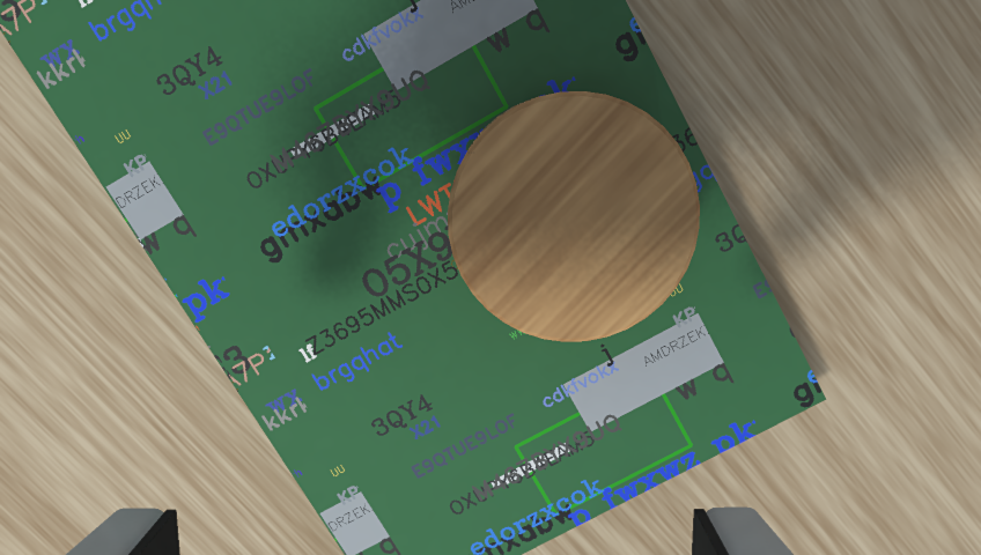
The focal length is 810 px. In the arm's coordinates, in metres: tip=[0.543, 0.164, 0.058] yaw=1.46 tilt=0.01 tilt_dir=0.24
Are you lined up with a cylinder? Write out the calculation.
Cylinder: pixel (573, 216)
Where the gripper would land: (452, 398)
Gap right in the picture ≈ 0.026 m
Gap up in the picture ≈ 0.049 m
Picture right, in the arm's axes = (cos(yaw), sin(yaw)) = (cos(1.46), sin(1.46)) = (0.111, 0.994)
Picture up, in the arm's axes = (-sin(yaw), cos(yaw)) = (-0.994, 0.111)
Move = gap right × picture right + gap up × picture up = 0.026 × (0.111, 0.994) + 0.049 × (-0.994, 0.111) = (-0.046, 0.031) m
Goal = tip + move = (0.543, 0.164) + (-0.046, 0.031) = (0.497, 0.195) m
Distance to move = √((-0.046)² + 0.031²) = 0.055 m
Lined up (within 0.02 m)? 0.055 ≥ 0.02, so no
